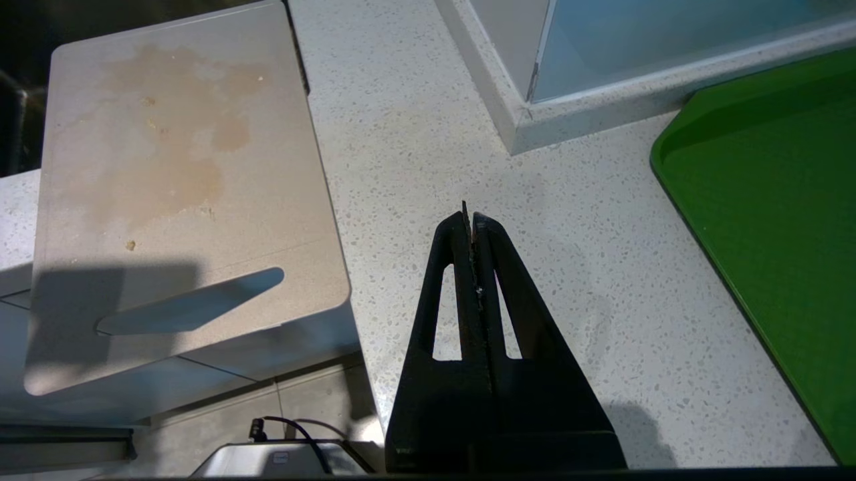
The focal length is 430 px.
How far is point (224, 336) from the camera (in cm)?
32.9
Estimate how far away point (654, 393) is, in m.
0.303
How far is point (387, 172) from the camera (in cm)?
38.9
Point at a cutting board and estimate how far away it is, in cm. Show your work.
Position in the image: (174, 187)
Edges: (37, 223), (320, 159)
Apparent span = √((320 - 37)² + (223 - 159)²) = 290 px
Actual span ≈ 25.0 cm
Distance from the camera = focal length · actual span / apparent span = 430 · 25.0 / 290 = 37.1 cm
